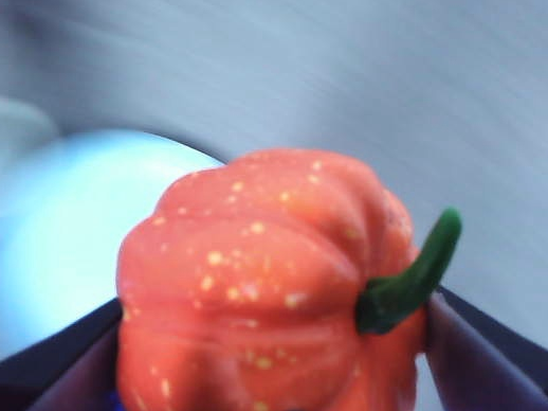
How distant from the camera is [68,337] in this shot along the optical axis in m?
0.100

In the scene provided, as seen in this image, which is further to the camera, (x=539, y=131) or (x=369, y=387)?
(x=539, y=131)

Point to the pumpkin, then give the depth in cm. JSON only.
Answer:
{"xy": [269, 305], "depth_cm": 7.8}

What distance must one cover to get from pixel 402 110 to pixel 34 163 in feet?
1.080

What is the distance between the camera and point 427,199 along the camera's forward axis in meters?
0.454

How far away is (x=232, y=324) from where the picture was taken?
0.257ft

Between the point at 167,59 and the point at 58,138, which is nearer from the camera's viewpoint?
the point at 58,138

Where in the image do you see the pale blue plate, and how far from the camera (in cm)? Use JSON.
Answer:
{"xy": [56, 231], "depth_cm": 37.8}

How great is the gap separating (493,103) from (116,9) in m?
0.373

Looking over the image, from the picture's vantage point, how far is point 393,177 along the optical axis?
450mm

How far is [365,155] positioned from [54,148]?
0.882 feet

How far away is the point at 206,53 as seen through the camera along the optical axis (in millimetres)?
428

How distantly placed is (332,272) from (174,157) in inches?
12.83

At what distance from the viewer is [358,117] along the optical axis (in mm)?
450

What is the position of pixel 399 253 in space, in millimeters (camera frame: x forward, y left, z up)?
(113, -30, -11)

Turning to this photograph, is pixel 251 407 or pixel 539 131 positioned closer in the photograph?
pixel 251 407

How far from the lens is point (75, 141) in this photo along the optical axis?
394mm

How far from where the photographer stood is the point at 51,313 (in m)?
0.371

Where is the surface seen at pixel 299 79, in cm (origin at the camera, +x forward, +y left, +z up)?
(44.3, -2.4, 11.7)
